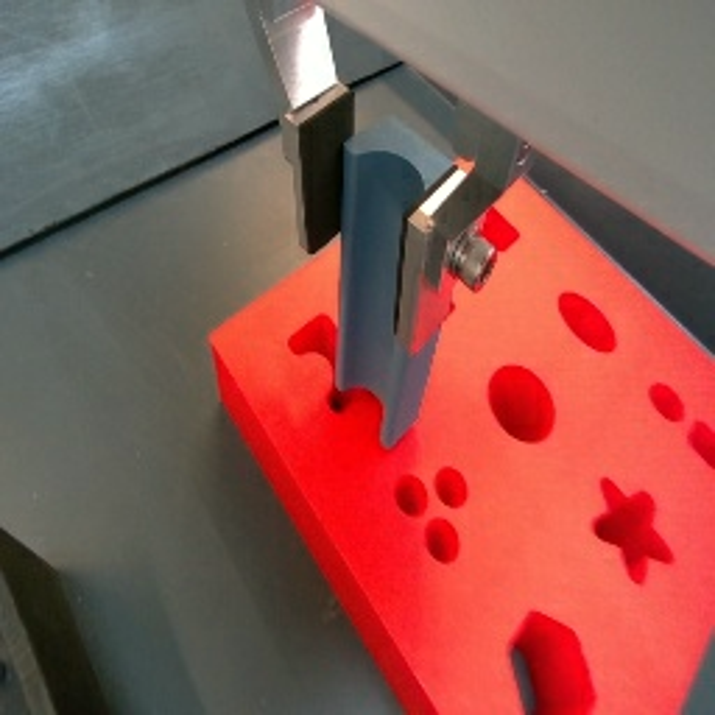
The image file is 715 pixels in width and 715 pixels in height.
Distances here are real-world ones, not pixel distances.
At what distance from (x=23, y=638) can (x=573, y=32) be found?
0.204 metres

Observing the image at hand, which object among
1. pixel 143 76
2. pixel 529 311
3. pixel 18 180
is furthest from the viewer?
pixel 143 76

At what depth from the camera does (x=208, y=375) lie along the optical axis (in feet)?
0.886

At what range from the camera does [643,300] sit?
27.2cm

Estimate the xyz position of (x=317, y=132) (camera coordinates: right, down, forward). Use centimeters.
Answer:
(-1.0, -5.1, 13.0)

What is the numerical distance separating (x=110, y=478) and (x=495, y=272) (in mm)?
239

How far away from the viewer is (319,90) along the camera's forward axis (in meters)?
0.128

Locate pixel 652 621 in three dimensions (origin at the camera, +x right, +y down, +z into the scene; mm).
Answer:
(132, 87, 188)

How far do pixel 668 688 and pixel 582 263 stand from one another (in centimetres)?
17.9

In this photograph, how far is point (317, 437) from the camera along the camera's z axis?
20.7cm

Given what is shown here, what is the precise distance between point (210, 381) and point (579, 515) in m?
0.210

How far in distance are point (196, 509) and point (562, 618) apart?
18.2 cm

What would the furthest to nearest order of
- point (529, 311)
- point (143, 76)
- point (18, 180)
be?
point (143, 76) > point (18, 180) > point (529, 311)

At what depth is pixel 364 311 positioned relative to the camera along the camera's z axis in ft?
0.574

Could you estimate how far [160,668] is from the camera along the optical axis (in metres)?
0.203

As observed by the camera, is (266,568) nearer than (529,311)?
Yes

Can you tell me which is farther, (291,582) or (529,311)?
(529,311)

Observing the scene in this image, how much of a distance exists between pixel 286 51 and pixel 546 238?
22.2 cm

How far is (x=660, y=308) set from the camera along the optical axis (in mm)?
343

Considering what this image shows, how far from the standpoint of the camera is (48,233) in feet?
0.982

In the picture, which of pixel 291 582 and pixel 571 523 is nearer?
pixel 571 523

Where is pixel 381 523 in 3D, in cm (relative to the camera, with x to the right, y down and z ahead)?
(1.4, 5.5, 19.3)

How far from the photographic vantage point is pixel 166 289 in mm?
293
